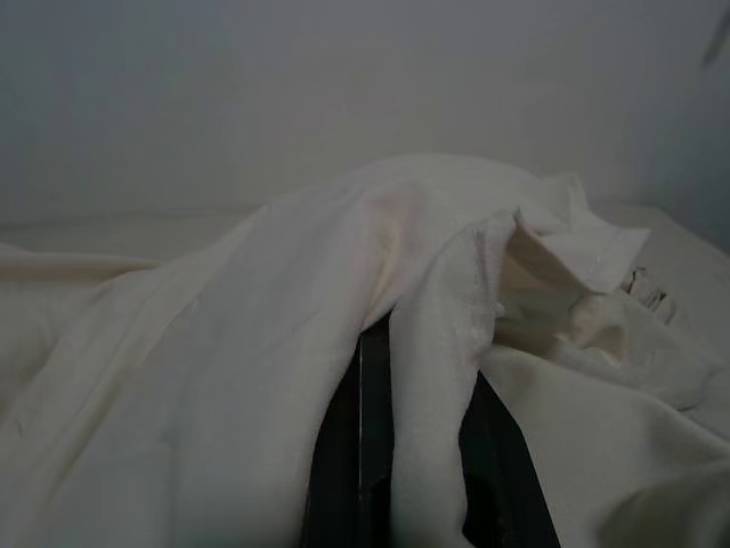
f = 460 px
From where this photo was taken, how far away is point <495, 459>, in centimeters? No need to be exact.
The depth is 6 centimeters.
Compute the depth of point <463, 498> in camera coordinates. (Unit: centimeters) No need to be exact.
6 centimeters.
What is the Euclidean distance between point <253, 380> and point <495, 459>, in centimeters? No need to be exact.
It comes to 4 centimeters.
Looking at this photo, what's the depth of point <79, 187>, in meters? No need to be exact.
Somewhere near 0.92 meters.
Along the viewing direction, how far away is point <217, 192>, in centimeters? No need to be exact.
Looks like 94 centimeters.
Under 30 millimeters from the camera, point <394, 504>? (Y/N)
N
